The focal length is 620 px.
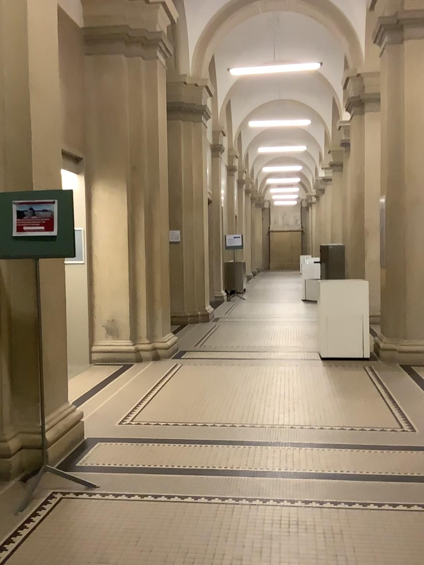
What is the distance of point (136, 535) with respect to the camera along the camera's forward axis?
3128mm

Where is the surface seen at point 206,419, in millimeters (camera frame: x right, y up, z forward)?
(-44, -1091, 4967)

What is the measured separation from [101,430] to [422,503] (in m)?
2.41

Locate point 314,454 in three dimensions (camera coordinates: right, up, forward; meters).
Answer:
(0.70, -1.18, 4.28)

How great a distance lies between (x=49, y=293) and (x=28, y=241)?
654 mm

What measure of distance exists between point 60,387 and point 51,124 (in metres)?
1.82

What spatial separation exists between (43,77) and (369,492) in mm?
3390

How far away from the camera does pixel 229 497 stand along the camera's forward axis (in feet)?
11.7

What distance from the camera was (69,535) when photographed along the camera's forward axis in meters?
3.14

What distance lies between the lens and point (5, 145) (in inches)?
158

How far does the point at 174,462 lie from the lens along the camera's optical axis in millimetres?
4142

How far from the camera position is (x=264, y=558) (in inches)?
114

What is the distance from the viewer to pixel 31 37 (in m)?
4.12

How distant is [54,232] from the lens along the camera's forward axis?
3.68 meters

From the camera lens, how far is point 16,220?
3.68 metres

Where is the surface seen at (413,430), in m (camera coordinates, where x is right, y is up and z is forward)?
(1.49, -1.10, 4.61)
